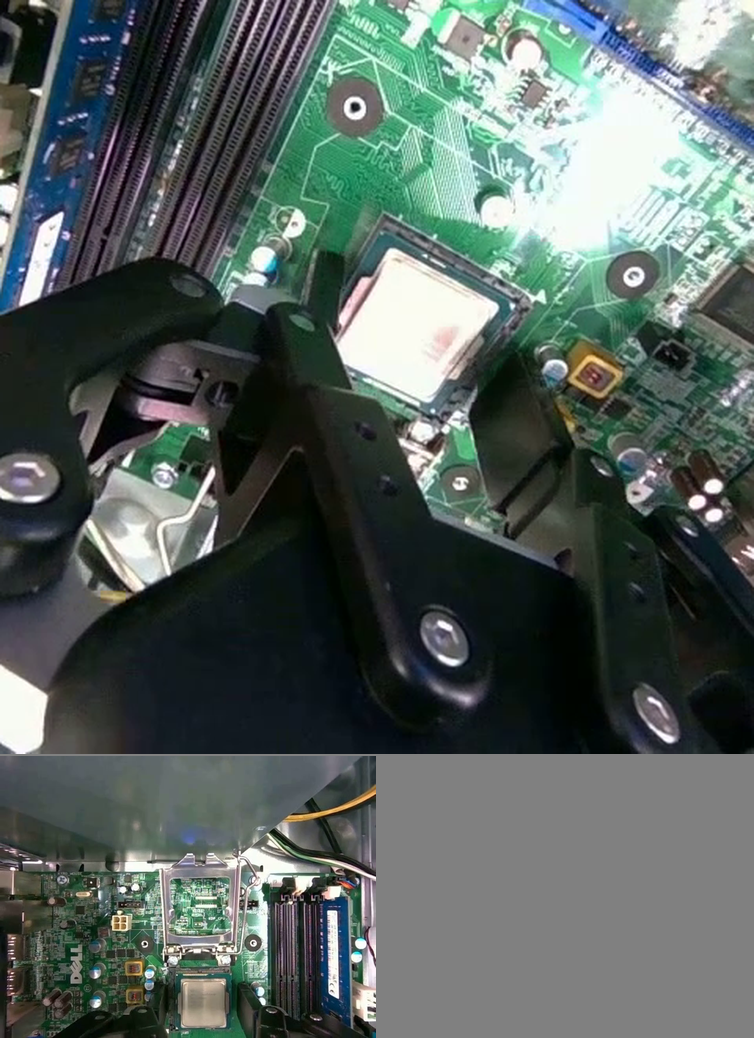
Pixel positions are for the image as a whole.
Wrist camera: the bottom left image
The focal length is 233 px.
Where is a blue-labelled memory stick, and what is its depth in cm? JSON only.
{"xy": [335, 950], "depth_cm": 14.2}
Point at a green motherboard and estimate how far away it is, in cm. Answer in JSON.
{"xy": [82, 932], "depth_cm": 15.7}
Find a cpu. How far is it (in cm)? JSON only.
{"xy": [203, 1002], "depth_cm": 15.2}
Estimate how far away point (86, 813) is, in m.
0.080
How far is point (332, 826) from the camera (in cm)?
17.8
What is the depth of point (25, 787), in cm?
6.2
